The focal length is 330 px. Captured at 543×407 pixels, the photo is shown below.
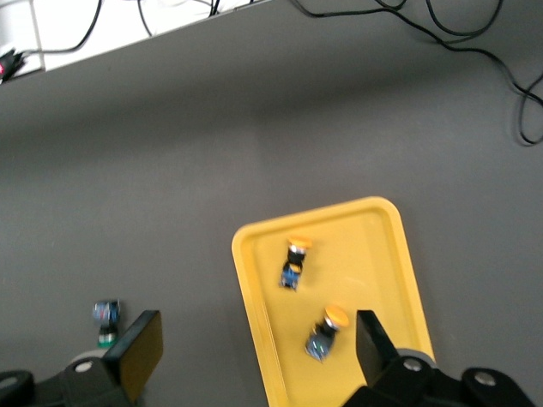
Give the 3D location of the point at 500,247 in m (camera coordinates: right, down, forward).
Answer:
(0.337, 0.065, 0.481)

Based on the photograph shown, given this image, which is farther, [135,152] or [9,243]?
[9,243]

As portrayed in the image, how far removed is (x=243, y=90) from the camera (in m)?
0.56

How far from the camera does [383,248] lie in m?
0.51

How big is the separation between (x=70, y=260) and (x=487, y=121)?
0.76m

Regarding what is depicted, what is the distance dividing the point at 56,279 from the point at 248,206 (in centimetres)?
42.2

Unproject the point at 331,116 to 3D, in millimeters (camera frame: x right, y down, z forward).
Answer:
(96, -138, 529)

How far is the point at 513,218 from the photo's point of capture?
1.564ft

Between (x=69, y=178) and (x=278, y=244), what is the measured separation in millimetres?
425

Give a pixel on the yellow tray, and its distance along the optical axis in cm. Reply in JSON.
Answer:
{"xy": [375, 255], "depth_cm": 51.6}

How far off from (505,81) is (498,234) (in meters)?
0.22

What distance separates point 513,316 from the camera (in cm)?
48.0

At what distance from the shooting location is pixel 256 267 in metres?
0.56

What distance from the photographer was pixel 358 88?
0.52 metres

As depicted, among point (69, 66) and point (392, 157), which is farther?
point (69, 66)

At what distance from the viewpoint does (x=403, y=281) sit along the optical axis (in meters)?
0.49

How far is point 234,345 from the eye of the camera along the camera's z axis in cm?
57.4

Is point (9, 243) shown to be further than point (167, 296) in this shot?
Yes
